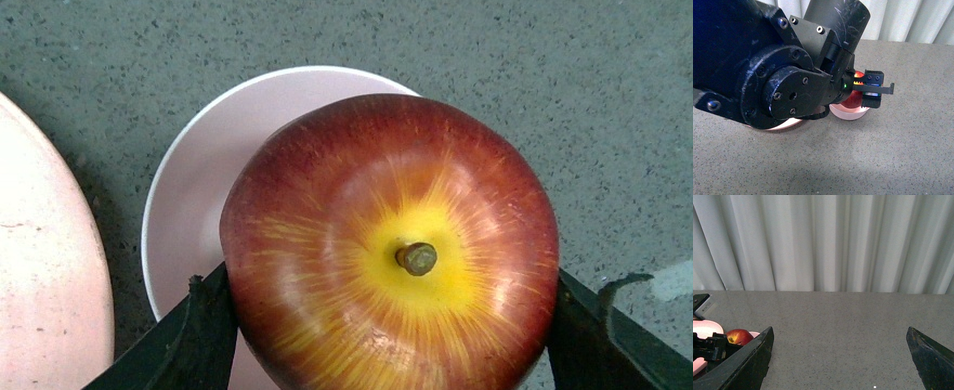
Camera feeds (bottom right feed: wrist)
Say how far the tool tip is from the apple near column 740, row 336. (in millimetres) Around 346 millimeters
